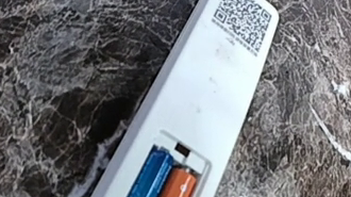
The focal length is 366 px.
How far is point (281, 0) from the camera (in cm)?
19.5
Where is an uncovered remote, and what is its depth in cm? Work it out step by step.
Location: (209, 85)
Edge pixels: (130, 124), (222, 174)
Span in pixels = sqrt((222 - 130)**2 + (174 - 124)**2) = 105 px
Actual span ~ 3.8 cm
Distance from the camera = focal length * actual span / span in pixels = 366 * 3.8 / 105 = 13.2 cm
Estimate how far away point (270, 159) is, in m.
0.163
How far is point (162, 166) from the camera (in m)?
0.120
